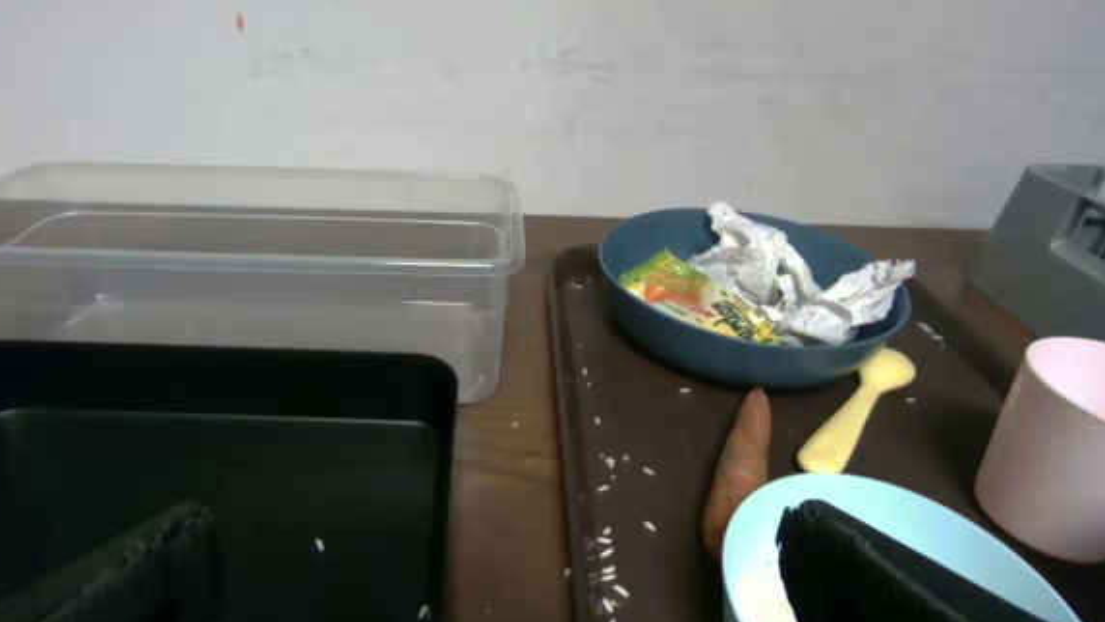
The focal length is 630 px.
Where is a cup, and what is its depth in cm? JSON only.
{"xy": [1046, 468], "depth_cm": 27.4}
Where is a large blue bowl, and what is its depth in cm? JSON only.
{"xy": [729, 360], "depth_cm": 36.5}
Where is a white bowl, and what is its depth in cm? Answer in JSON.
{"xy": [908, 516], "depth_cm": 25.5}
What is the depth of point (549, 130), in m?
0.58
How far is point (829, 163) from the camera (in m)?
0.60
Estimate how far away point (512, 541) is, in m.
0.29
